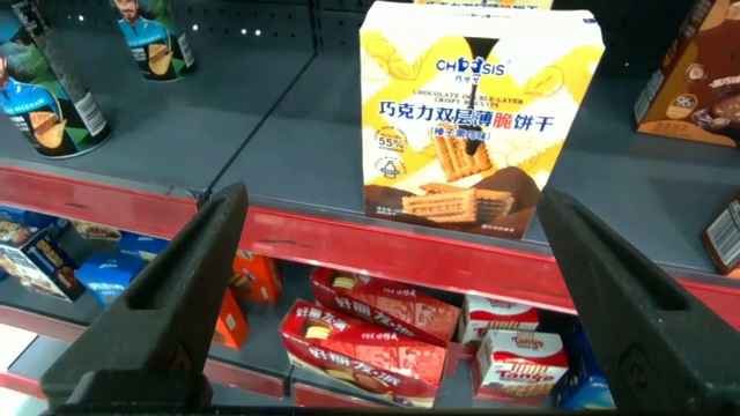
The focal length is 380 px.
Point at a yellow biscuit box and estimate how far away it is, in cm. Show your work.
Pixel: (474, 117)
Edge pixels: (362, 116), (571, 125)
Size in the image = sqrt((571 - 362)^2 + (125 - 116)^2) = 209 px
Actual size ≈ 11.0 cm
Depth = focal length * actual size / size in the image = 380 * 11.0 / 209 = 20.0 cm
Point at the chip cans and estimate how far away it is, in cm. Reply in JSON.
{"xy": [52, 93], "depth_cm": 31.1}
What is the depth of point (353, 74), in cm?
43.9
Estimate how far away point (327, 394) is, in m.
0.58
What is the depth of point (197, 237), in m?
0.10
